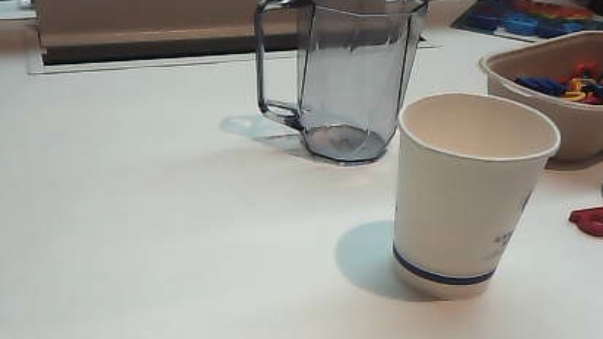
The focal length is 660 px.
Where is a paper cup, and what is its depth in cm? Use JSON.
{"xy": [463, 234], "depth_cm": 30.9}
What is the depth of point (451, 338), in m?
0.315
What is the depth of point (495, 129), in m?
0.338
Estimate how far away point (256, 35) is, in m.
0.435
